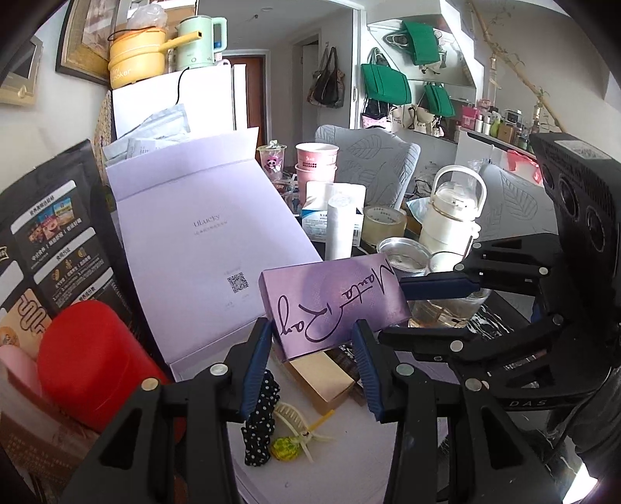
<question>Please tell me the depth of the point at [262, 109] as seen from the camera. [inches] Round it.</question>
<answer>124 in.</answer>
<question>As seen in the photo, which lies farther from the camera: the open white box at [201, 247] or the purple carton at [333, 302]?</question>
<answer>The open white box.</answer>
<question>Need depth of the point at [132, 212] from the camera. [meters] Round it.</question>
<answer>That's 0.24 m.</answer>
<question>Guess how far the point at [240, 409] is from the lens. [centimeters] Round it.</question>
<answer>Maybe 6 cm.</answer>
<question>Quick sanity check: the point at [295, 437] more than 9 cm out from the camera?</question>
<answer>yes</answer>
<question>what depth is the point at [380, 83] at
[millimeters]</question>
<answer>I'd say 1350 mm.</answer>
